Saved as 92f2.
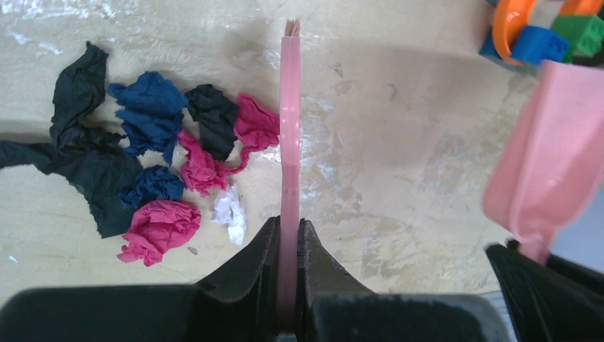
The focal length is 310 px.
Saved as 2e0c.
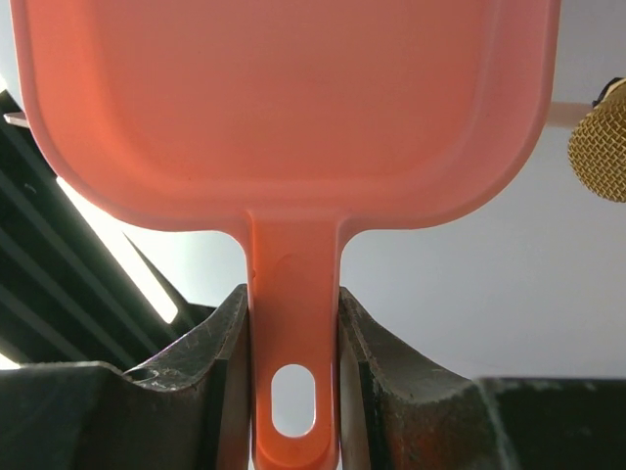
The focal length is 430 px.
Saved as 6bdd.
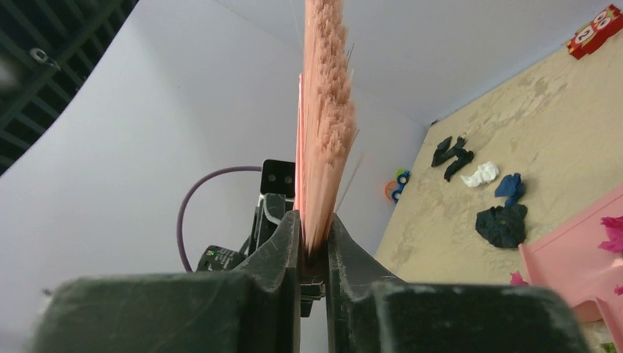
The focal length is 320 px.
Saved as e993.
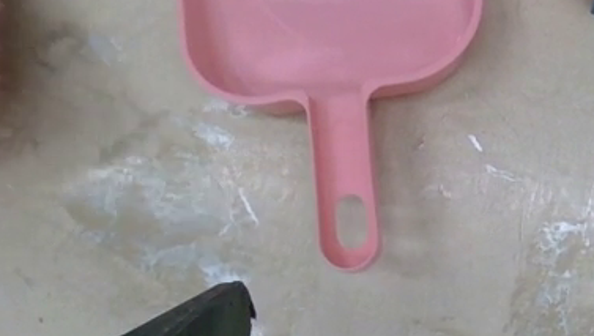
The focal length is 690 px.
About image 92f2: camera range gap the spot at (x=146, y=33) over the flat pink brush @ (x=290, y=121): 8 cm
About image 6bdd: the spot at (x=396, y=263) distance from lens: 71 cm
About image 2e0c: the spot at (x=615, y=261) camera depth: 68 cm
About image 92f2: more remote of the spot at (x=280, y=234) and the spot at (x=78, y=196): the spot at (x=78, y=196)
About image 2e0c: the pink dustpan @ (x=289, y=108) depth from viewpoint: 12 cm
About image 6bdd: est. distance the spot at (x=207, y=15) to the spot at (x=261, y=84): 25 cm
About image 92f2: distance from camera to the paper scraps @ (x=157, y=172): 26 cm
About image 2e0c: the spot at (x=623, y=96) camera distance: 16 cm
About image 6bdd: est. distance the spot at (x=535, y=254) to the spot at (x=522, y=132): 24 cm
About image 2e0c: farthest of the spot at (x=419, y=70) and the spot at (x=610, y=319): the spot at (x=610, y=319)
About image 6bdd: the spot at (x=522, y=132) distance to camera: 53 cm
